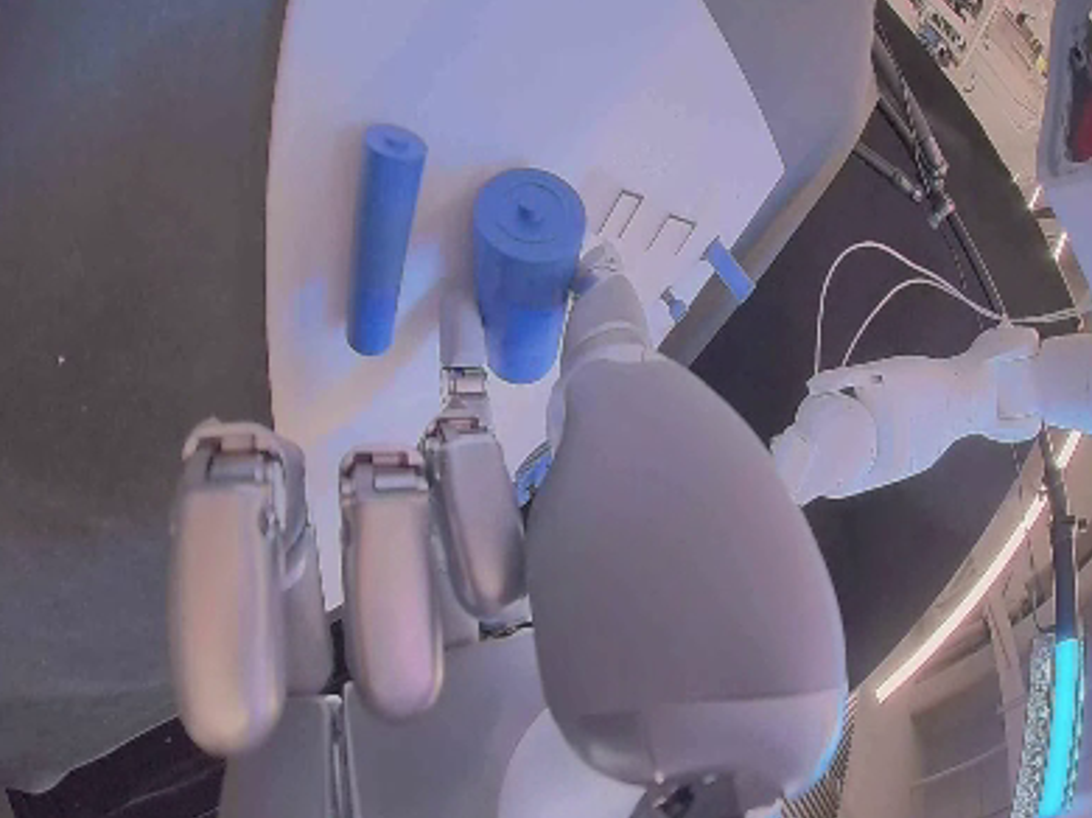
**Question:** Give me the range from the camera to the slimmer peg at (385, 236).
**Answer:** It's about 0.077 meters away.

